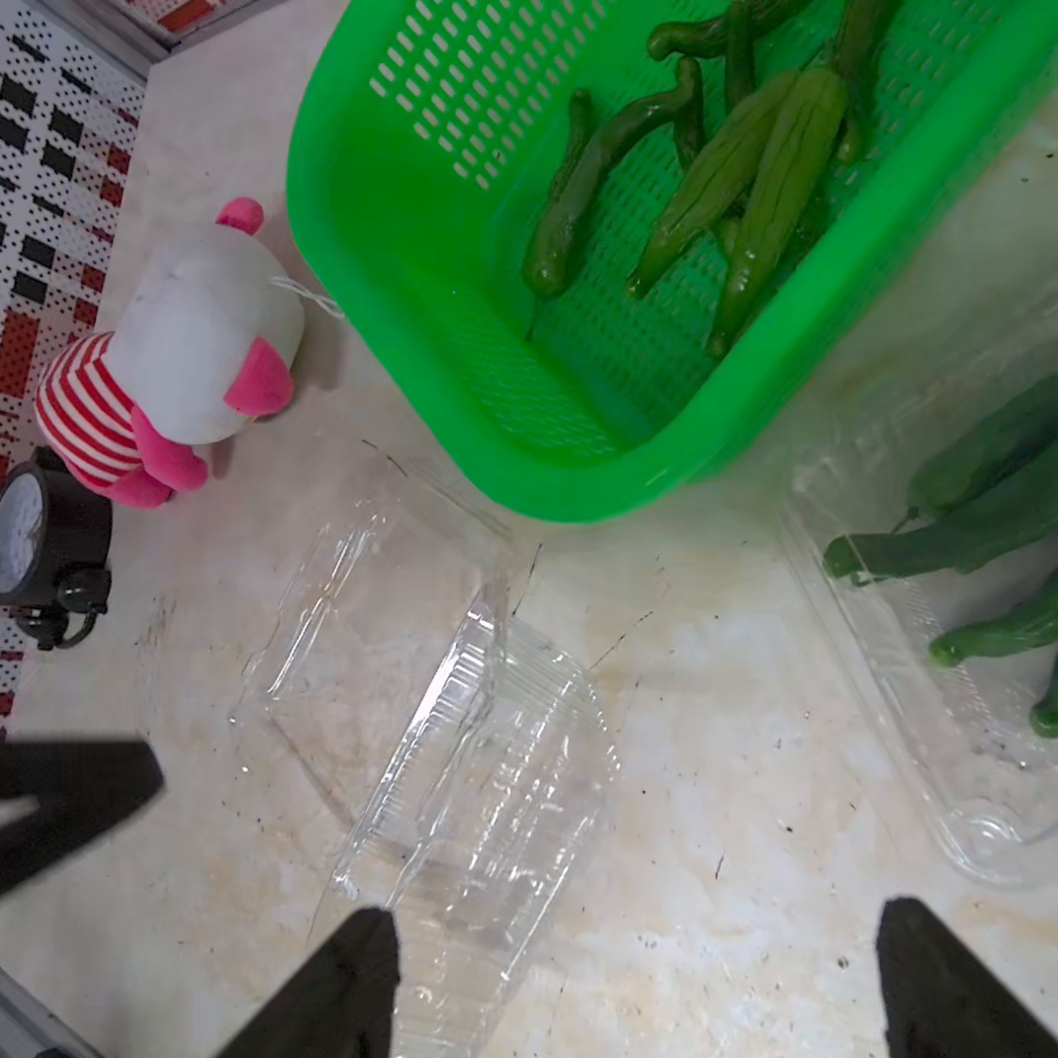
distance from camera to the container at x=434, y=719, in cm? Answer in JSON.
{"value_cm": 34.1}
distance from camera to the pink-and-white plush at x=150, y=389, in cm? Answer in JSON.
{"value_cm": 38.2}
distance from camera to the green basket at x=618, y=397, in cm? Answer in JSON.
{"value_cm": 31.4}
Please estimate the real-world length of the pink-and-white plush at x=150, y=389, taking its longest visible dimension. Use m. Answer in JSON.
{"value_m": 0.187}
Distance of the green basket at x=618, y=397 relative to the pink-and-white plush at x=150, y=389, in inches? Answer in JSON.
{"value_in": 11.0}
